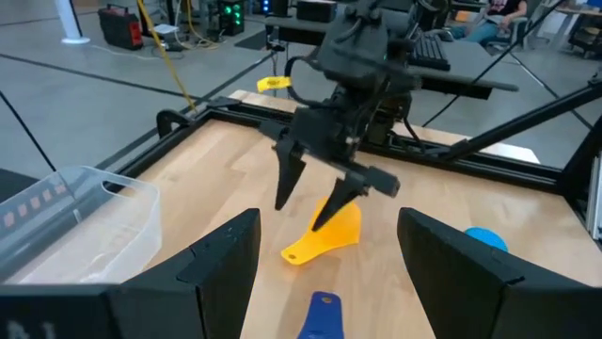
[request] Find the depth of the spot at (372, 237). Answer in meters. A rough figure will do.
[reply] Somewhere near 0.44 m.
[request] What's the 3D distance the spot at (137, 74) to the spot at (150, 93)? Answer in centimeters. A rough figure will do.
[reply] About 53 cm apart.
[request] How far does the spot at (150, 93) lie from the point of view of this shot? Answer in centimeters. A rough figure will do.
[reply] Estimated at 280 cm.
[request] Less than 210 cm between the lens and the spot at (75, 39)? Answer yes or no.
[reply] no
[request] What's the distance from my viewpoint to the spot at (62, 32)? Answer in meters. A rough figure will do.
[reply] Roughly 4.08 m from the viewpoint.
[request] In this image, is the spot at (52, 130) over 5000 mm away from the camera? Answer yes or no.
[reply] no
